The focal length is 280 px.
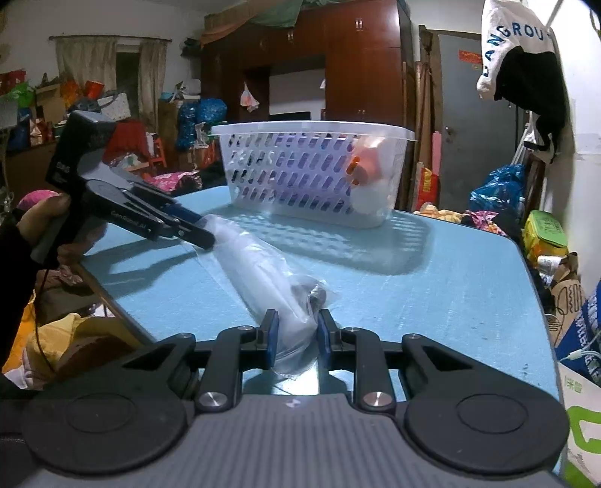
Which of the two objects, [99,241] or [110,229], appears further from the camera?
[110,229]

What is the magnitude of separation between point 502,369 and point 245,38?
3785 millimetres

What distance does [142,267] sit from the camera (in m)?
0.249

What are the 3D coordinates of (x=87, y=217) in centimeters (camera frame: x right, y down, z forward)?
(-21.3, -3.3, 22.5)

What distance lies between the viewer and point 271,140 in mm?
348

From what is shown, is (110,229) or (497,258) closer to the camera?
(497,258)

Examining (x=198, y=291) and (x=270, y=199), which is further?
(x=270, y=199)

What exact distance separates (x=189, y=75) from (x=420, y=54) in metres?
3.199

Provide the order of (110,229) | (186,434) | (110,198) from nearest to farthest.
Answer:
(186,434), (110,198), (110,229)

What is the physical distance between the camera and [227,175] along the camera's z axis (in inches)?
16.39

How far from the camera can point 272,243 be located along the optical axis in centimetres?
30.5

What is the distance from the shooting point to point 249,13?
98.74 inches

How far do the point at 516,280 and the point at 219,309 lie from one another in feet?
0.938

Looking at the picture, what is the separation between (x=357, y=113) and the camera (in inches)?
94.07

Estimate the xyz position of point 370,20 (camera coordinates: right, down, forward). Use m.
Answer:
(0.689, -2.173, 1.915)

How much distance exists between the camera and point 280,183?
1.230ft

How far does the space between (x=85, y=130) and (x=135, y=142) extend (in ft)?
10.948

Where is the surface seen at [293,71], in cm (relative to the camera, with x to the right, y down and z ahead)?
(-4.2, -222.0, 297.7)

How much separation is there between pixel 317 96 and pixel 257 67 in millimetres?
825

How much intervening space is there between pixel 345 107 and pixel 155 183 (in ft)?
6.110

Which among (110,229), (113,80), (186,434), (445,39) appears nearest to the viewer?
(186,434)

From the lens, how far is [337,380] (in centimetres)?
12.2

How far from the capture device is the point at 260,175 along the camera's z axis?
0.384m
